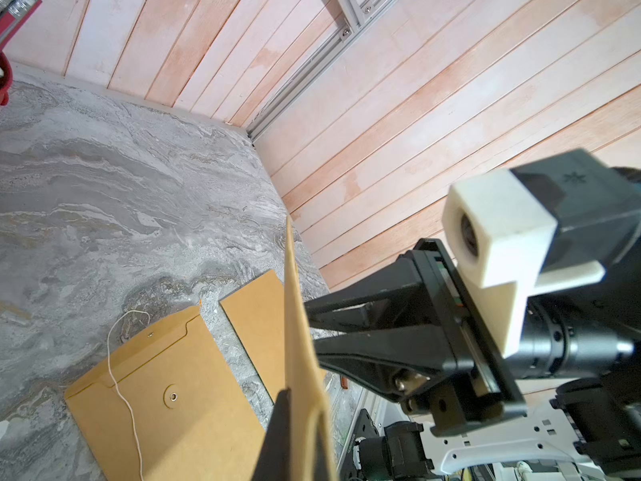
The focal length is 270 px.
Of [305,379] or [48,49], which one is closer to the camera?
[305,379]

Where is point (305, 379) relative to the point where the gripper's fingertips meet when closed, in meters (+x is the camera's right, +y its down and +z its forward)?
(0.005, -0.016, -0.019)

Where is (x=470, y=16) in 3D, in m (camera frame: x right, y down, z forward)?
(0.316, -0.450, 0.622)

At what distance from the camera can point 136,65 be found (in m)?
0.443

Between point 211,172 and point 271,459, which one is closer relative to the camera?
point 271,459

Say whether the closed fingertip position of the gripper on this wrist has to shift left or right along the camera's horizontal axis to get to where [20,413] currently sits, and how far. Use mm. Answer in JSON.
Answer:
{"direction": "left", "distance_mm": 239}

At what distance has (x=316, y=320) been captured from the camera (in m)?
0.175

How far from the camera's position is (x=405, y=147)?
71.3cm

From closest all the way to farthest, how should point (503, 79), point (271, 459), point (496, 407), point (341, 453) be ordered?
point (271, 459) → point (496, 407) → point (341, 453) → point (503, 79)

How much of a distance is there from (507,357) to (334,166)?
0.675 metres

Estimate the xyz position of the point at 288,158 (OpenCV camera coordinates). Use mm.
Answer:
(-100, -231, 809)

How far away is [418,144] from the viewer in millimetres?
702

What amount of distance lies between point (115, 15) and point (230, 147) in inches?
12.04

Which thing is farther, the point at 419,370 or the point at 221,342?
the point at 221,342

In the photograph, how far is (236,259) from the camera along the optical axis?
0.489 meters

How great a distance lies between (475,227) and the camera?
0.105 meters

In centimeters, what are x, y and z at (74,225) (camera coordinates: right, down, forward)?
(-29.0, -1.7, 28.9)

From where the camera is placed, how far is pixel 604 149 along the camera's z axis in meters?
0.594

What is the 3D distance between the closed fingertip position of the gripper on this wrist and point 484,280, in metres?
0.082

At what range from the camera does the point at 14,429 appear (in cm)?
18.9

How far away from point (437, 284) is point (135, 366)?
313 mm

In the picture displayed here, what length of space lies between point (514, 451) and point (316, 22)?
32.55 inches

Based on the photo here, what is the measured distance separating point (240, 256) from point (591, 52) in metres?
0.763

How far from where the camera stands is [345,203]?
78.7 centimetres

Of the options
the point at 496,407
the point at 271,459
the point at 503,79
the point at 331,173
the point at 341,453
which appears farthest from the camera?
the point at 331,173

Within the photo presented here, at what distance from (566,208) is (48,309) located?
1.255ft

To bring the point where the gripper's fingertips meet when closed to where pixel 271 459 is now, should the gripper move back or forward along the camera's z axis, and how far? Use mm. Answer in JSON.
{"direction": "back", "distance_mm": 31}
